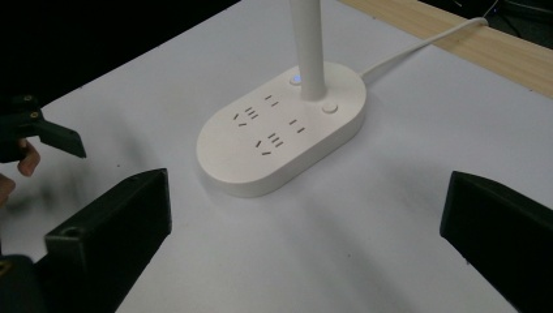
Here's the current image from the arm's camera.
<question>Estimate how far from the lens pixel (77,145) is. Roughly is fine.</question>
<answer>0.24m</answer>
<question>Distance from pixel (77,145) to pixel (416,26)? Roughly is fine.</question>
<answer>0.42m</answer>
<question>Tell me if pixel (416,26) is nearer to the camera than 0.68m. (yes/no)</question>
<answer>yes</answer>
<question>Farther one, pixel (252,94) or pixel (441,248)?</question>
<answer>pixel (252,94)</answer>
<question>From the camera's point of view, which is nearer: pixel (210,181) or pixel (231,179)?</question>
<answer>pixel (231,179)</answer>
<question>Could you work out the distance between pixel (441,248) and pixel (252,94)? Roughly is fine.</question>
<answer>0.22m</answer>
<question>how far away is pixel (365,264) from the camera in this shot
Roughly is fine.</question>
<answer>0.22m</answer>
